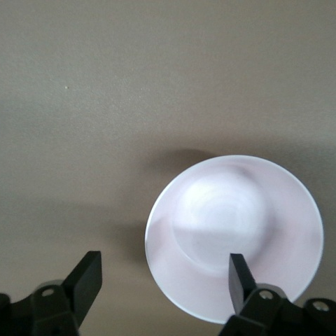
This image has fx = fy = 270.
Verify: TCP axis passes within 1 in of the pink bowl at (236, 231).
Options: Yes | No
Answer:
No
